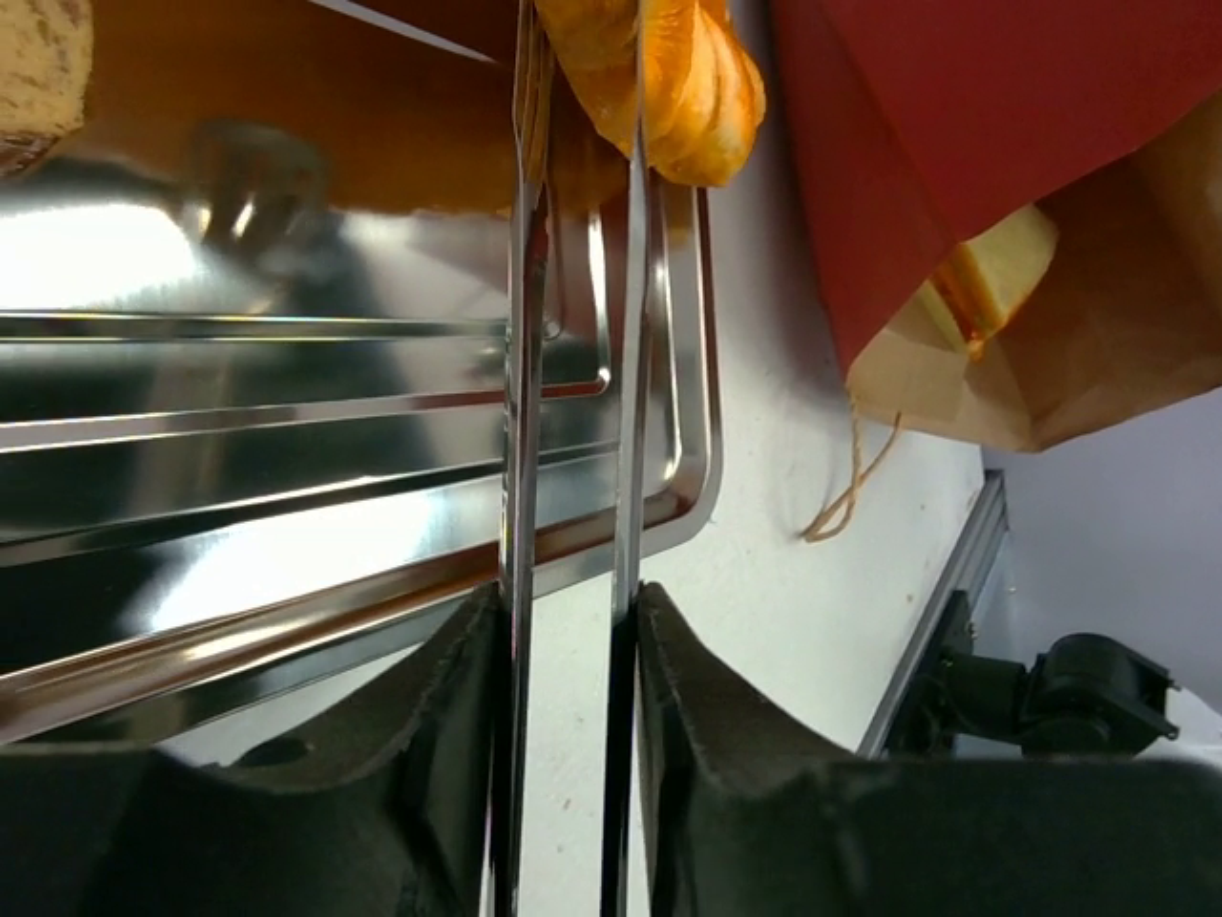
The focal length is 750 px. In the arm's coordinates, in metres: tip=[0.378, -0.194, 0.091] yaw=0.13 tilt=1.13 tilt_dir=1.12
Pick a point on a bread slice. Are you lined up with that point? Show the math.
Bread slice: at (990, 276)
Going straight down, the gripper lands at: (360, 556)
Gap right in the picture ≈ 0.360 m
Gap up in the picture ≈ 0.139 m
Picture right, in the arm's axes = (cos(yaw), sin(yaw)) = (cos(0.13), sin(0.13)) = (0.992, 0.130)
Picture up, in the arm's axes = (-sin(yaw), cos(yaw)) = (-0.130, 0.992)
Move = gap right · picture right + gap up · picture up = 0.360 · (0.992, 0.130) + 0.139 · (-0.130, 0.992) = (0.339, 0.185) m
New position = tip + move = (0.378, -0.194) + (0.339, 0.185) = (0.717, -0.009) m
Length of the move = √(0.339² + 0.185²) = 0.386 m
Lined up (within 0.02 m)? 0.386 ≥ 0.02, so no
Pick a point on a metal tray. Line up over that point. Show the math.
Metal tray: at (252, 344)
Going straight down, the gripper lands at: (360, 556)
Gap right in the picture ≈ -0.030 m
Gap up in the picture ≈ 0.053 m
Picture right, in the arm's axes = (cos(yaw), sin(yaw)) = (cos(0.13), sin(0.13)) = (0.992, 0.130)
Picture up, in the arm's axes = (-sin(yaw), cos(yaw)) = (-0.130, 0.992)
Move = gap right · picture right + gap up · picture up = -0.030 · (0.992, 0.130) + 0.053 · (-0.130, 0.992) = (-0.037, 0.049) m
New position = tip + move = (0.378, -0.194) + (-0.037, 0.049) = (0.341, -0.145) m
Length of the move = √((-0.037)² + 0.049²) = 0.061 m
Lined up before the move (within 0.02 m)? 0.061 ≥ 0.02, so no
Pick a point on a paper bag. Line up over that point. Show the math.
Paper bag: at (944, 115)
Going straight down, the gripper lands at: (360, 556)
Gap right in the picture ≈ 0.179 m
Gap up in the picture ≈ 0.157 m
Picture right, in the arm's axes = (cos(yaw), sin(yaw)) = (cos(0.13), sin(0.13)) = (0.992, 0.130)
Picture up, in the arm's axes = (-sin(yaw), cos(yaw)) = (-0.130, 0.992)
Move = gap right · picture right + gap up · picture up = 0.179 · (0.992, 0.130) + 0.157 · (-0.130, 0.992) = (0.157, 0.179) m
New position = tip + move = (0.378, -0.194) + (0.157, 0.179) = (0.535, -0.015) m
Length of the move = √(0.157² + 0.179²) = 0.238 m
Lined up before the move (within 0.02 m)? 0.238 ≥ 0.02, so no
